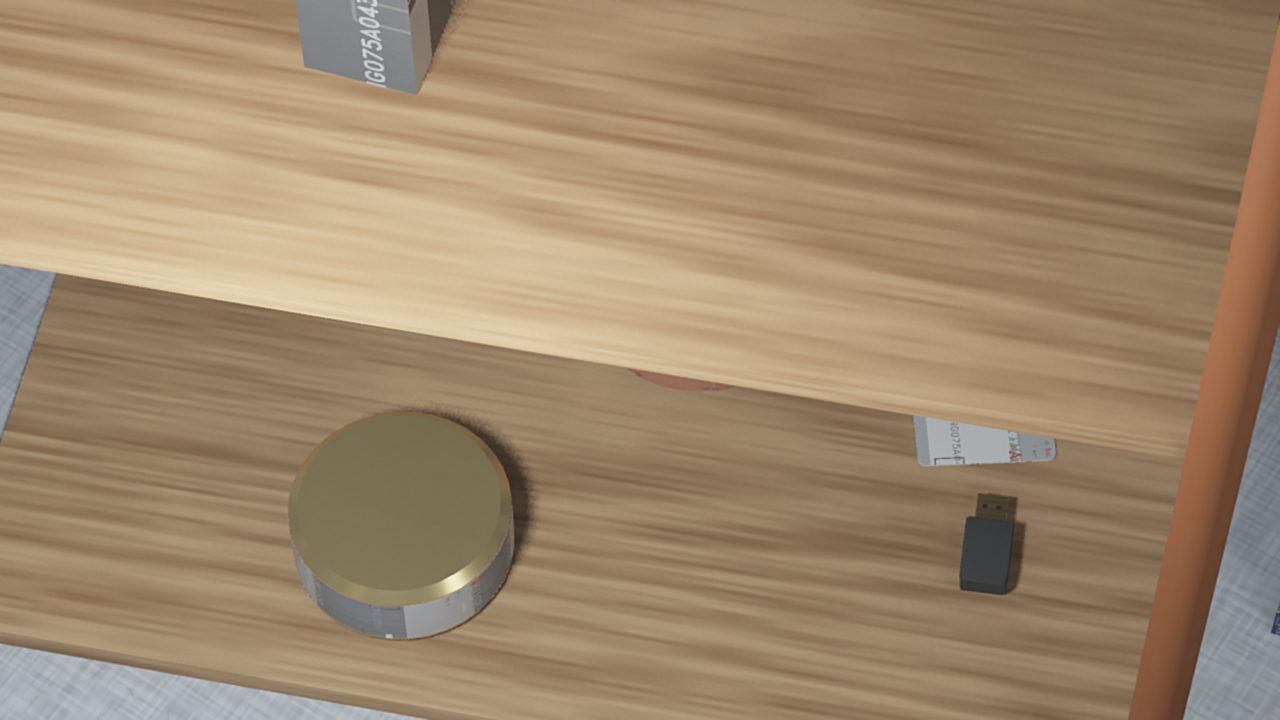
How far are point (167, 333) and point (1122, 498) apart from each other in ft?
1.261

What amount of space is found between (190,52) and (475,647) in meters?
0.297

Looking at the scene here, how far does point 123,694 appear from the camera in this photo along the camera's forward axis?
1.472 metres

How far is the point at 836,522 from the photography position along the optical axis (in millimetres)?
1498

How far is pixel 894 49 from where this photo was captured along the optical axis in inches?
50.29

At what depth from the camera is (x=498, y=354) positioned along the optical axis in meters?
1.540

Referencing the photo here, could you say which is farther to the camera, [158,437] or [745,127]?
[158,437]

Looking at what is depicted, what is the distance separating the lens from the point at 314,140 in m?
1.259

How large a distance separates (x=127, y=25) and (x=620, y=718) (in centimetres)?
34.0

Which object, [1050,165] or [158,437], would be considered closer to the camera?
[1050,165]

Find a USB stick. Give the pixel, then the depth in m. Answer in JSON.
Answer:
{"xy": [987, 547], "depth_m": 1.482}

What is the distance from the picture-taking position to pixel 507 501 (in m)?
1.467

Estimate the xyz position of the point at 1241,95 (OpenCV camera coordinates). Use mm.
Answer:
(197, -87, 1266)

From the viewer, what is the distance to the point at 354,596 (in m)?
1.446

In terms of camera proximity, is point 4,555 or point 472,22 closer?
point 472,22

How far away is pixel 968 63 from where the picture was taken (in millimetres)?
1274

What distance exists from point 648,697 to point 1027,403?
302 millimetres

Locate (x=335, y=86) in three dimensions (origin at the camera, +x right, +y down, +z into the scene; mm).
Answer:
(-100, -90, 1271)
